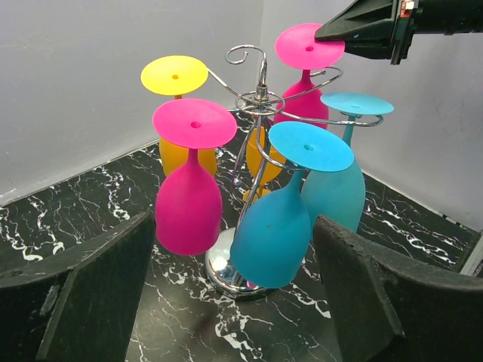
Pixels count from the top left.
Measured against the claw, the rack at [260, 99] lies right.
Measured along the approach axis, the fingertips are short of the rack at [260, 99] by 19.6 cm.
